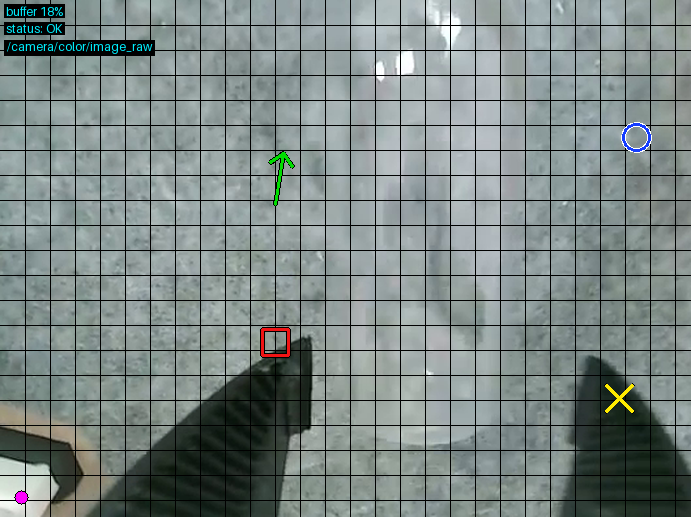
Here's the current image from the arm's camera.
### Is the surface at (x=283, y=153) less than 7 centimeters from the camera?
No

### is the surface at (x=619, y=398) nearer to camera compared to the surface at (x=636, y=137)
Yes

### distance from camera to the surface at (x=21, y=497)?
16.0 centimeters

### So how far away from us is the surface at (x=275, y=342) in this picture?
17.5 centimeters

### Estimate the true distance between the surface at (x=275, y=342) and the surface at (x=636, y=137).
11.7 centimeters

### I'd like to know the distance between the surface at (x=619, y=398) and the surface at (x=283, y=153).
9.8 centimeters

